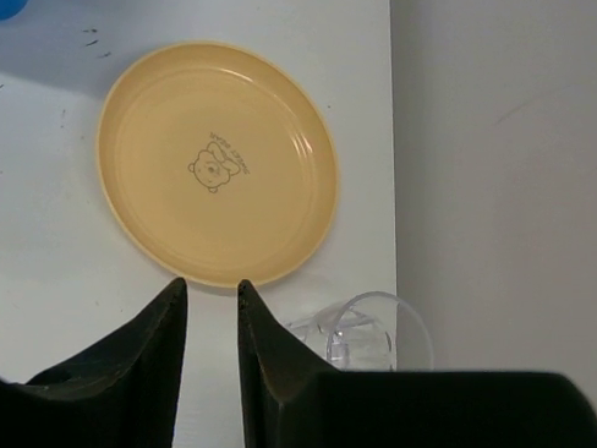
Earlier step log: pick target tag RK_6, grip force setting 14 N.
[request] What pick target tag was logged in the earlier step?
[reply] RK_6
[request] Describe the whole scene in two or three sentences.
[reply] A round tan-orange plate with a small bear drawing in its middle sits on a white surface. A clear, see-through cup is near the surface's right edge, and part of a blue object shows in the top left corner. The dark fingers of a gripper reach in from the bottom of the view.
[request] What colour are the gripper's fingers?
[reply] Black
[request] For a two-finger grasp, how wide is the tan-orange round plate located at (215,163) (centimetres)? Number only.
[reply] 19.7
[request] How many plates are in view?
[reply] One plate
